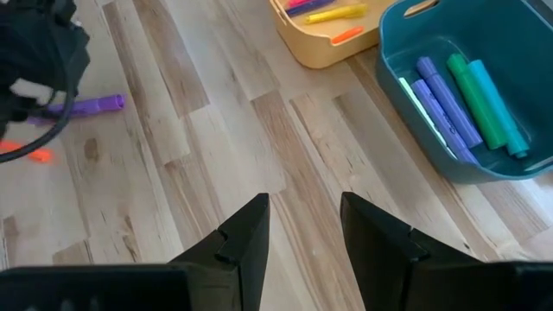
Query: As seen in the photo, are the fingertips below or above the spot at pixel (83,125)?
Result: below
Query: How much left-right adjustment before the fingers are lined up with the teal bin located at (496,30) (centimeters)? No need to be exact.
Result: right: 23
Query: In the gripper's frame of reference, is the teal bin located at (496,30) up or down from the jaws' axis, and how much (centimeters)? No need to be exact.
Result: up: 8
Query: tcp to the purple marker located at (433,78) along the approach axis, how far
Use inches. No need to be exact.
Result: 9
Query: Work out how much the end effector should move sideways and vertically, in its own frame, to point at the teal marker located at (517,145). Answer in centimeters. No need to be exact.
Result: right: 24; down: 4
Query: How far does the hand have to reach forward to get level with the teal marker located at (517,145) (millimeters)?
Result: 183
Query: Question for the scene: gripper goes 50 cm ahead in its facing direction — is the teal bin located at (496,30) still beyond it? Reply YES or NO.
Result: NO
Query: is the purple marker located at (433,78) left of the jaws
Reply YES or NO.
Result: NO
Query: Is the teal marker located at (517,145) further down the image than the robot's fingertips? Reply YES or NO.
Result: NO
